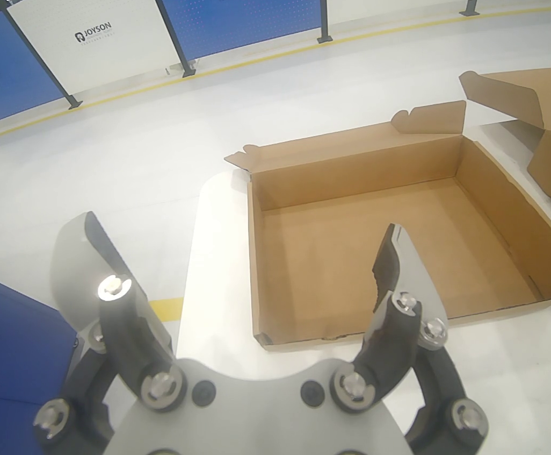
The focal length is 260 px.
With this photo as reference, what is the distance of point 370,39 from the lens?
7.885ft

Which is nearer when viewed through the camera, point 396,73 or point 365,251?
point 365,251

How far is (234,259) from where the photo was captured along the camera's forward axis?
375mm

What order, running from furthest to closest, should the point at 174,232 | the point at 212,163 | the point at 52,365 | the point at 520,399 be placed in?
the point at 212,163 → the point at 174,232 → the point at 52,365 → the point at 520,399

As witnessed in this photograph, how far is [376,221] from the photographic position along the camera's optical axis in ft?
1.221

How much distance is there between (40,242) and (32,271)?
223mm

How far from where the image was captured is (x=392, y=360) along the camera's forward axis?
6.9 cm

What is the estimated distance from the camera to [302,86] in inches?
81.91

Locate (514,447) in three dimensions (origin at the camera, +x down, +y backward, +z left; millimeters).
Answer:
(191, -213, -208)

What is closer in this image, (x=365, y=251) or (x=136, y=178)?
(x=365, y=251)

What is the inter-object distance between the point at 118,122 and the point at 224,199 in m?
2.519

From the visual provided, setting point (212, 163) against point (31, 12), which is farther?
point (31, 12)

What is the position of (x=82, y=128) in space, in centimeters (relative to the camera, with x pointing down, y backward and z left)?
(-99.7, -238.4, 195.0)

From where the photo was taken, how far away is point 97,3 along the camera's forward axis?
206.7 centimetres

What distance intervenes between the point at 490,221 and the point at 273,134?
5.196 feet

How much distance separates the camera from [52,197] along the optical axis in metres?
1.763

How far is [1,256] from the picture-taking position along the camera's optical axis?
57.74 inches

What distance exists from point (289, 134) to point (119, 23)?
2175 millimetres

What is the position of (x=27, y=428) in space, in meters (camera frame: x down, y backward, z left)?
(0.709, -0.797, 0.865)

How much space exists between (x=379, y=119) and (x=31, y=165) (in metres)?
2.935

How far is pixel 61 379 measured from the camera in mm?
955

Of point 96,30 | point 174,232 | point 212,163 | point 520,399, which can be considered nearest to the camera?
point 520,399

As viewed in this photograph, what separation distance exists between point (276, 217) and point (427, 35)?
2920mm
